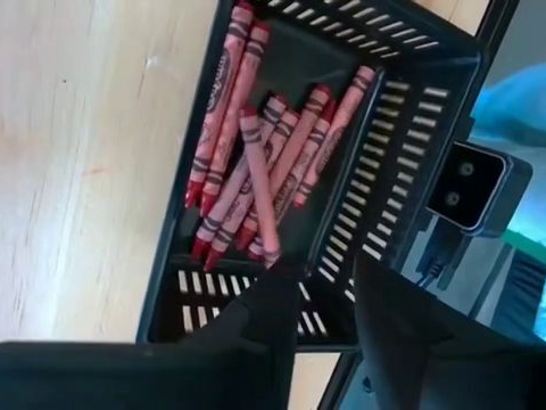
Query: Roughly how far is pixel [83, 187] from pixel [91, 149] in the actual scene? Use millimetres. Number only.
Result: 18
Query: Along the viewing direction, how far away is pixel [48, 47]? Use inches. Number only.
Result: 5.8
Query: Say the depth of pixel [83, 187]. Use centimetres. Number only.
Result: 16.9
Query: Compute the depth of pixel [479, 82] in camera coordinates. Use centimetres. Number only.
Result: 15.4
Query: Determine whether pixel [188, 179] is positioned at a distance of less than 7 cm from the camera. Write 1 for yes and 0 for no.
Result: 0
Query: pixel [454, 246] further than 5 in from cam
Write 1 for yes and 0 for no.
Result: 1
